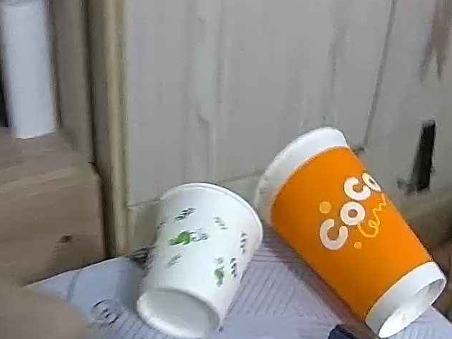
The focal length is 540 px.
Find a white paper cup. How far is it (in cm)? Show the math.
Position in the image: (210, 231)
Endpoints: (184, 338), (218, 186)
Apparent size = √((218 - 184)² + (338 - 186)²) = 156 px
True size ≈ 9.9 cm
Distance from the camera = focal length × true size / apparent size = 540 × 9.9 / 156 = 34.3 cm
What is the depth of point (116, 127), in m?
0.581
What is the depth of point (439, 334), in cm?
33.2
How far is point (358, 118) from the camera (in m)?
0.724
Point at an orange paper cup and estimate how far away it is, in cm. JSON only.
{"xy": [318, 196], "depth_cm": 34.6}
